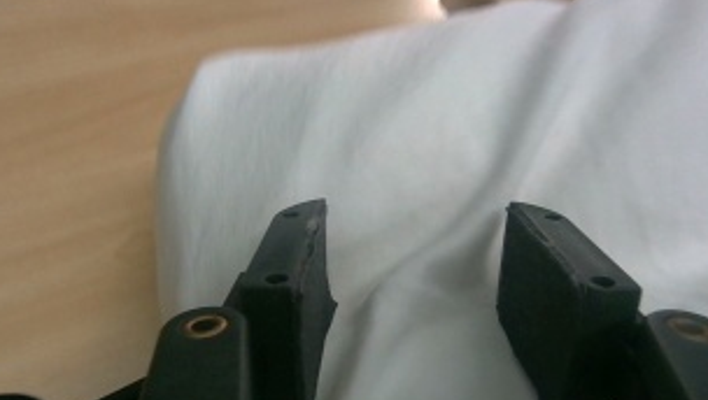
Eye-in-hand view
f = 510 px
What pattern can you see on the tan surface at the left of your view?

Faint wood-like grain

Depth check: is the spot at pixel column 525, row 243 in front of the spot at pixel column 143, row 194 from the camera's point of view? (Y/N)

Y

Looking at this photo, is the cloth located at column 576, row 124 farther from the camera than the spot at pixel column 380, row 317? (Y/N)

Y

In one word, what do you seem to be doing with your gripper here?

Grasping

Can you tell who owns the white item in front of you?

No, I can't tell who owns it from this photo.

